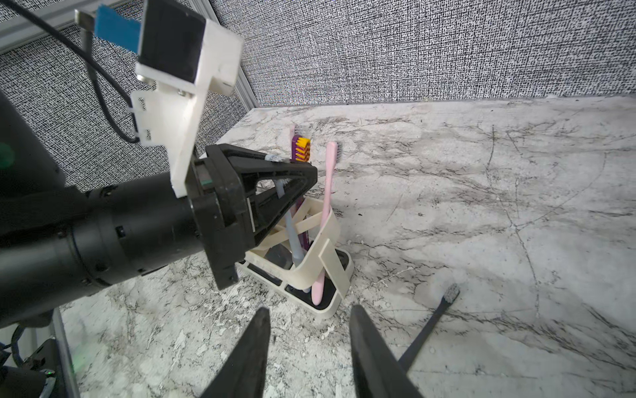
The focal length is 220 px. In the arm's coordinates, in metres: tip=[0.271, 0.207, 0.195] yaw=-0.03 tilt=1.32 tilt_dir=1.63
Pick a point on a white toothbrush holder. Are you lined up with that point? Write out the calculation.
White toothbrush holder: pixel (288, 281)
Going straight down, the gripper lands: below the image
Gap right in the image ≈ -0.053 m
Gap up in the image ≈ 0.068 m
Image right, in the arm's axes = (cos(yaw), sin(yaw)) = (cos(-0.03), sin(-0.03)) = (1.000, -0.030)
Image up, in the arm's axes = (-sin(yaw), cos(yaw)) = (0.030, 1.000)
Move = gap right × image right + gap up × image up = -0.053 × (1.000, -0.030) + 0.068 × (0.030, 1.000) = (-0.051, 0.070) m
New position = tip + move = (0.271, 0.207) + (-0.051, 0.070) = (0.220, 0.277) m
Length of the move = √((-0.051)² + 0.070²) = 0.087 m
Lined up (within 0.02 m)? 0.087 ≥ 0.02, so no
